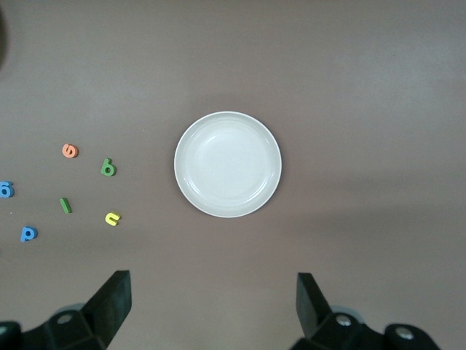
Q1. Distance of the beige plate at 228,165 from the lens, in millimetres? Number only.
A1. 541

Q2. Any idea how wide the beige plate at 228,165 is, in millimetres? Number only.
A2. 200

